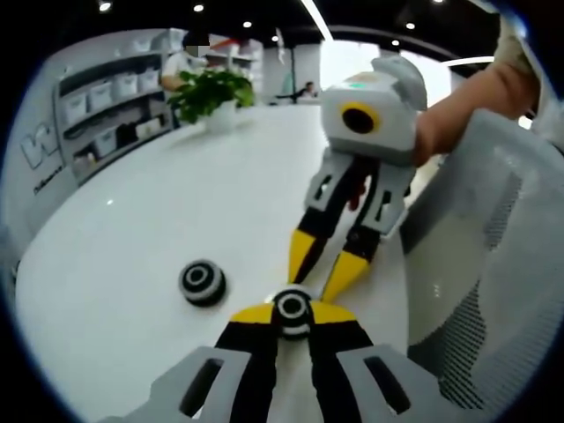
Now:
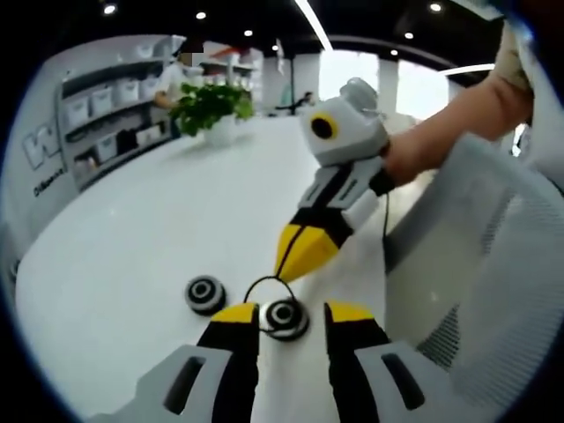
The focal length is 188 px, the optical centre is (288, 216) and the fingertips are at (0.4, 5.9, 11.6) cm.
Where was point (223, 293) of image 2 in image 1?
[222, 279]
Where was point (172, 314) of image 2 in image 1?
[165, 305]
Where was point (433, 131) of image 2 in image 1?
[444, 115]
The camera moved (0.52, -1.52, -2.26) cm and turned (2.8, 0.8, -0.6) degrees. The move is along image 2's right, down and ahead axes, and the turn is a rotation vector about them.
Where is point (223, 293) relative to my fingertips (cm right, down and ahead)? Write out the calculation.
Match in image 1: (222, 279)
Lens distortion: small
Without the rotation = (222, 279) rotated by (-2.8, -0.8, 0.6) degrees = (217, 289)
Parallax in x = 217 - 223 = -6 px, too small to triangulate
Depth ≈ 17.1 cm
Right of the camera ≈ -6.6 cm
Down from the camera ≈ 7.7 cm
From the fingertips = (right, down, depth) - fingertips = (-6.6, 7.7, 17.1) - (0.4, 5.9, 11.6) = (-7.0, 1.8, 5.5) cm
If I closed now, would that point be between the fingertips? no
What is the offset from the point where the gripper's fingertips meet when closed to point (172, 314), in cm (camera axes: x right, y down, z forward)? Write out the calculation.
Match in image 1: (165, 305)
Lens distortion: too large to triangulate
Depth ≈ 15.4 cm
Right of the camera ≈ -12.5 cm
Down from the camera ≈ 10.5 cm
From the fingertips = (right, down, depth) - fingertips = (-12.5, 10.5, 15.4) - (0.4, 5.9, 11.6) = (-12.9, 4.6, 3.8) cm
If I closed now, would that point be between the fingertips? no
